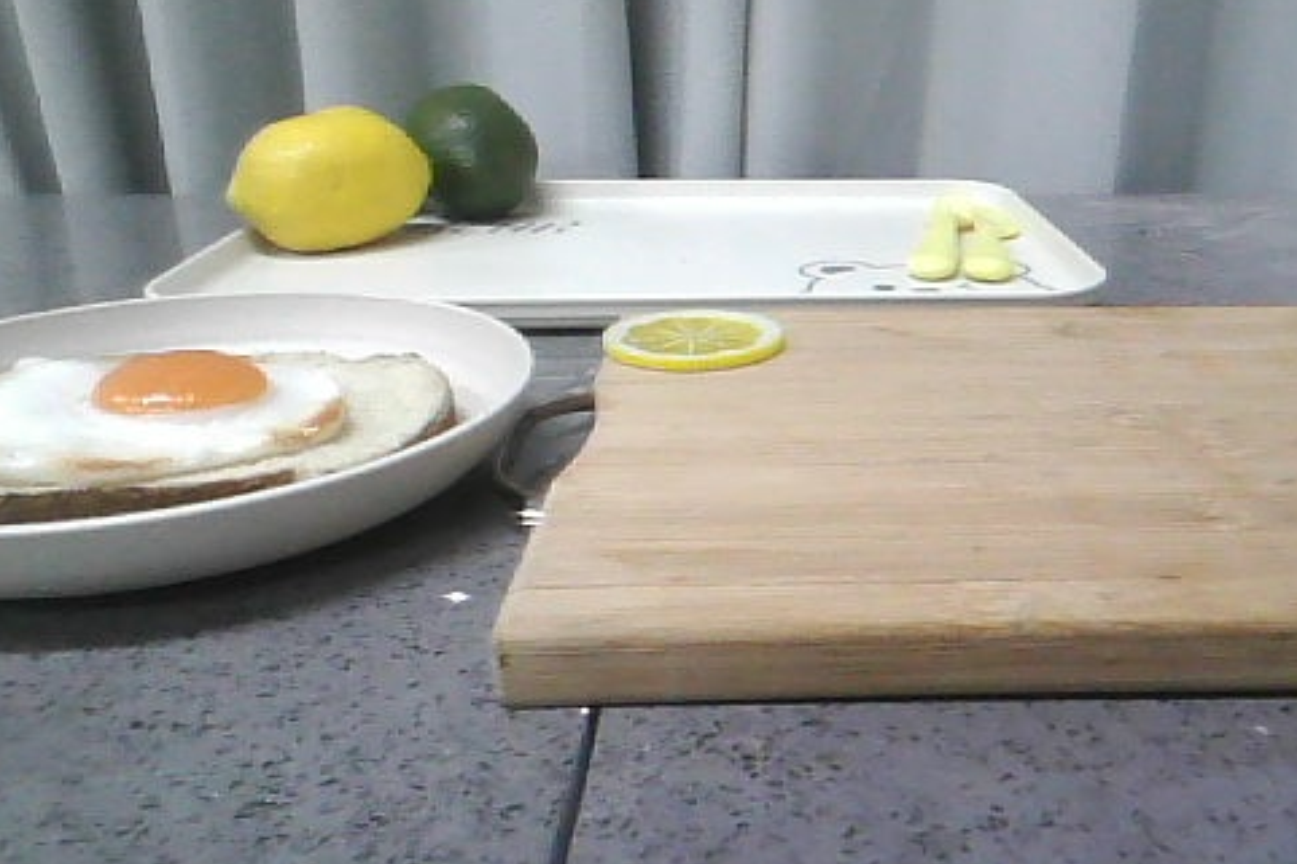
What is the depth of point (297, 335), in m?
0.442
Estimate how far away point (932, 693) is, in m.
0.261
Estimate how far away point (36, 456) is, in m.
0.310
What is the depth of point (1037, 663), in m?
0.258
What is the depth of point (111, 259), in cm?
80.1
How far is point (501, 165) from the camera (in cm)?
66.3
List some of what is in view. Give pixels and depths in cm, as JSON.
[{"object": "grey curtain", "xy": [127, 47], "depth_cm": 85.2}, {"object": "green lime", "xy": [480, 144], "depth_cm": 65.6}]
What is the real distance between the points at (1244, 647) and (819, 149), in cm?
60.7
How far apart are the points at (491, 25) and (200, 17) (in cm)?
16.9
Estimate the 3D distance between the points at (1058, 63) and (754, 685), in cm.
63.5
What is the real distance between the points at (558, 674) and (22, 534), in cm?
11.3
